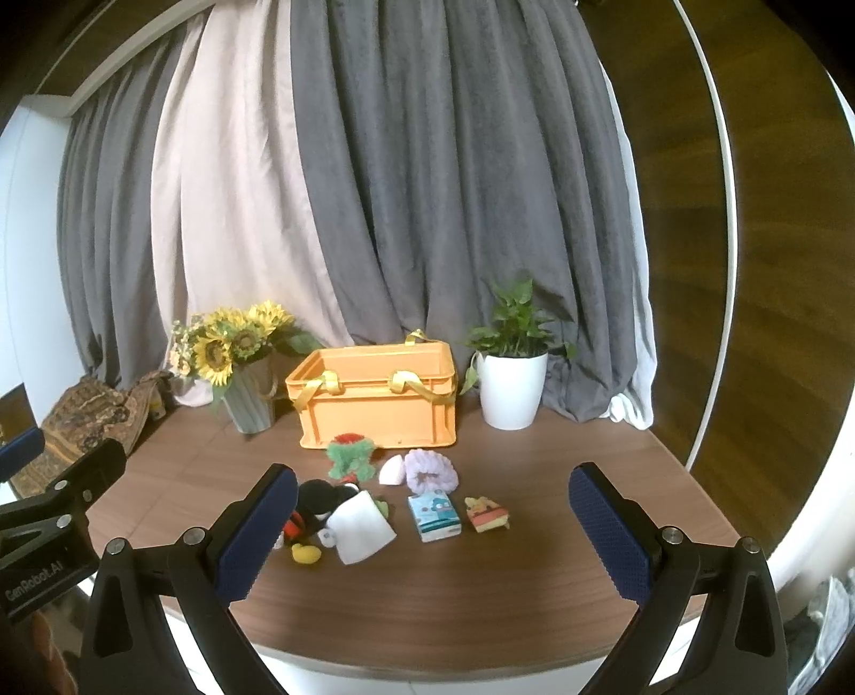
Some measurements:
depth order the white pot vs the red-and-green fuzzy toy seen at (350, 455) - farther: The white pot
the small yellow-pink toy seen at (486, 515) depth: 38 cm
the white folded cloth compared to the orange crate, nearer: The white folded cloth
the Mickey plush/the pink wedge closer to camera: The Mickey plush
